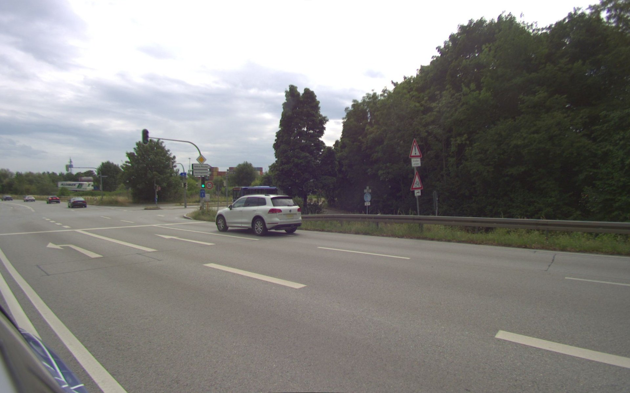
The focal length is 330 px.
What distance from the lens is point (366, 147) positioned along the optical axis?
29.2 metres

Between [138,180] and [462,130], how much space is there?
48.5 meters

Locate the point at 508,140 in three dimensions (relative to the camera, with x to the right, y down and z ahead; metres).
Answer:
(11.60, -3.12, 19.17)

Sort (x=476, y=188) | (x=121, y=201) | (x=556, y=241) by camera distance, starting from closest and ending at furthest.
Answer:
(x=556, y=241), (x=476, y=188), (x=121, y=201)

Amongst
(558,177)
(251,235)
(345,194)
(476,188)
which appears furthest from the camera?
(345,194)

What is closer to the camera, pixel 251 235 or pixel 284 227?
pixel 284 227

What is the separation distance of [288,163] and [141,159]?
3767cm

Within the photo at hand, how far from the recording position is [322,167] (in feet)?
92.4

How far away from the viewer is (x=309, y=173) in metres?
27.2

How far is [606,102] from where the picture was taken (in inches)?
712

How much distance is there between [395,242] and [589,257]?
199 inches

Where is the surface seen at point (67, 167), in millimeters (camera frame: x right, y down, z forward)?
(-36945, -4180, 49782)

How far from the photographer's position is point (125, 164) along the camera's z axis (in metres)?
52.3

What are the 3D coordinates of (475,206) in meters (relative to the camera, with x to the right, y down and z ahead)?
(10.49, 0.66, 20.80)

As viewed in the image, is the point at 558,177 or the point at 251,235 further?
the point at 558,177

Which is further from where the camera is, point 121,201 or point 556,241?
point 121,201

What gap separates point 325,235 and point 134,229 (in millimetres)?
11044

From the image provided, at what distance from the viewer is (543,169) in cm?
1845

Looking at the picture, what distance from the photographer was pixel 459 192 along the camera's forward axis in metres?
22.3

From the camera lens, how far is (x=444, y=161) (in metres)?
24.2

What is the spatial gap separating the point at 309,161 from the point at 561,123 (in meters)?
16.4

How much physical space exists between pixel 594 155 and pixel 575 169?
13.6 feet

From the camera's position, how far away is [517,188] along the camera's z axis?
19.4 meters
